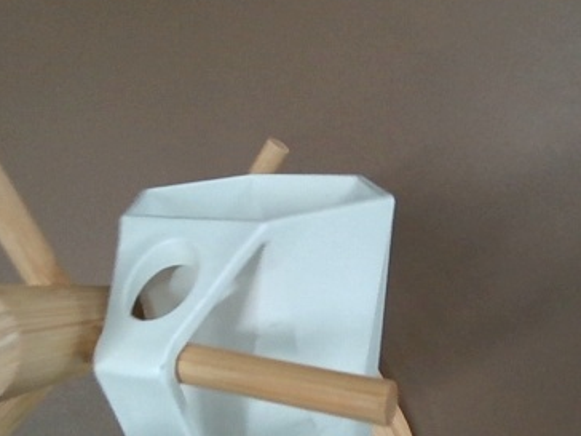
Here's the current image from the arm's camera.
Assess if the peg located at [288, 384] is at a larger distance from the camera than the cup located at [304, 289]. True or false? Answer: false
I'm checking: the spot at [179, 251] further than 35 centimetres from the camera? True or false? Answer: false
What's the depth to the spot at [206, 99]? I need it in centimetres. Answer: approx. 42.7 centimetres
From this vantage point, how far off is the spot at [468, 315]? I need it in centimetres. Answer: approx. 39.7 centimetres
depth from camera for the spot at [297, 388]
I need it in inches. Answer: approx. 5.0 inches
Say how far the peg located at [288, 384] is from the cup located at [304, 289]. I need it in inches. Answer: approx. 1.3 inches
